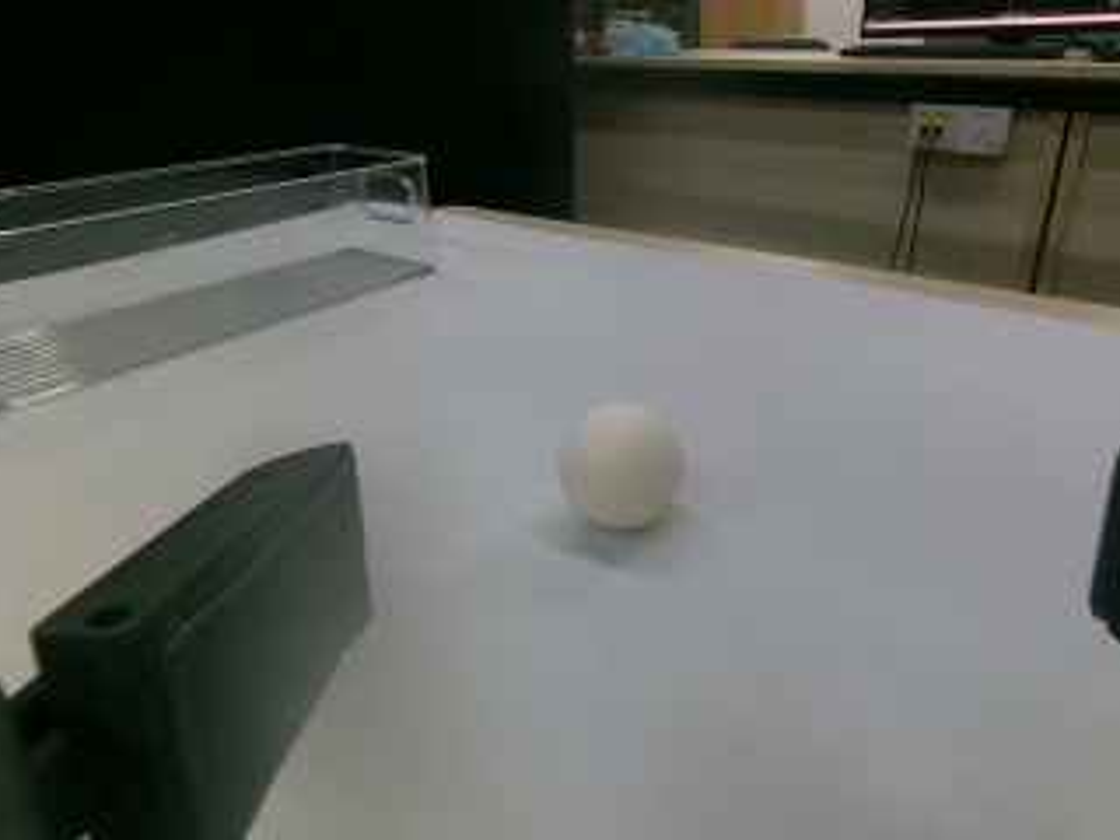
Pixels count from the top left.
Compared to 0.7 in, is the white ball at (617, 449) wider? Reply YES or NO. YES.
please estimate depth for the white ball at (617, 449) It's roughly 227 mm from the lens.
